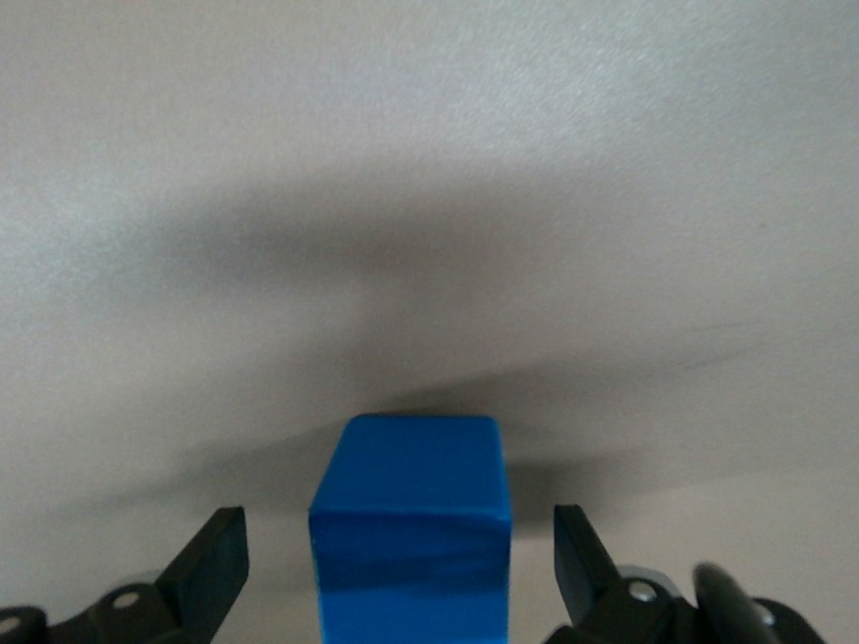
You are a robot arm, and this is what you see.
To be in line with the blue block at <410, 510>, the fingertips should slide 0.5 centimetres to the right.
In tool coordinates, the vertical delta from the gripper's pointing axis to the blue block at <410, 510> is 2.0 centimetres up.
